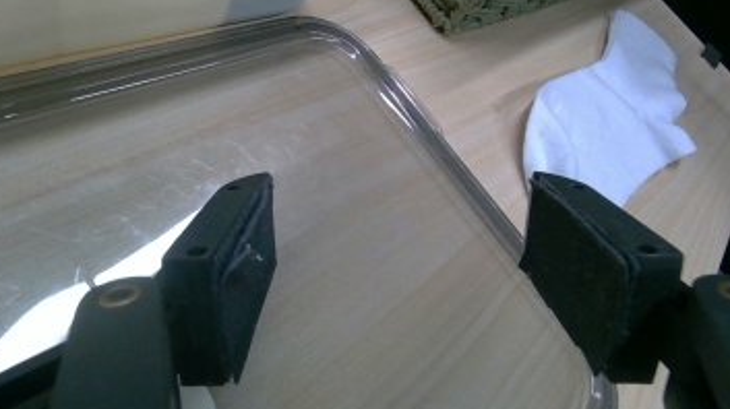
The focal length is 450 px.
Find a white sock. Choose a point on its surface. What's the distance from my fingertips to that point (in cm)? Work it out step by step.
Where the fingertips would meet: at (396, 205), depth ≈ 11.4 cm
White sock: at (604, 137), depth ≈ 27.0 cm
Ahead = object depth − fingertip depth = 27.0 − 11.4 = 15.6 cm
Right of the fingertips ≈ 13.9 cm
Down from the fingertips ≈ -3.1 cm
Distance = √(ahead² + right² + down²) = √(15.6² + 13.9² + (-3.1)²) = 21.1 cm
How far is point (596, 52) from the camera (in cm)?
33.6
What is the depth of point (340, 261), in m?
0.15
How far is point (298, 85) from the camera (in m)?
0.18
